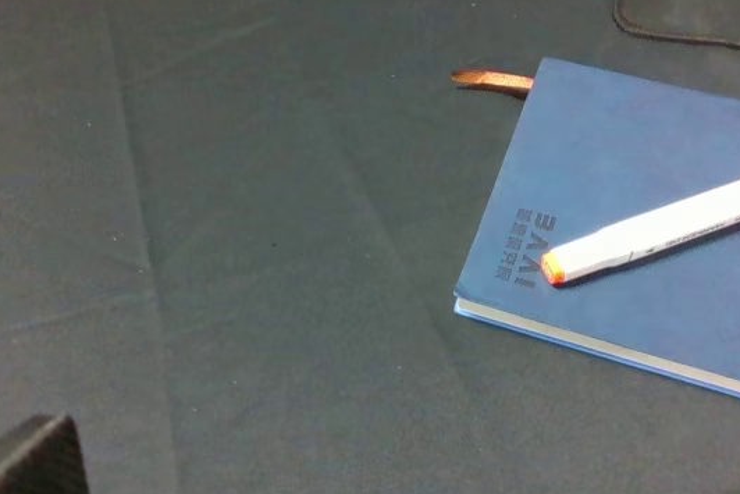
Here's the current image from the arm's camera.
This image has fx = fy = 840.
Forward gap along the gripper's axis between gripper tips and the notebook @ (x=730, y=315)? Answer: 230 millimeters
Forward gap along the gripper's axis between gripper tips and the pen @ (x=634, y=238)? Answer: 250 millimeters
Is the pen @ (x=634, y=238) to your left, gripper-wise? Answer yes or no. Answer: no
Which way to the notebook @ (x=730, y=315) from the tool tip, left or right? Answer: right
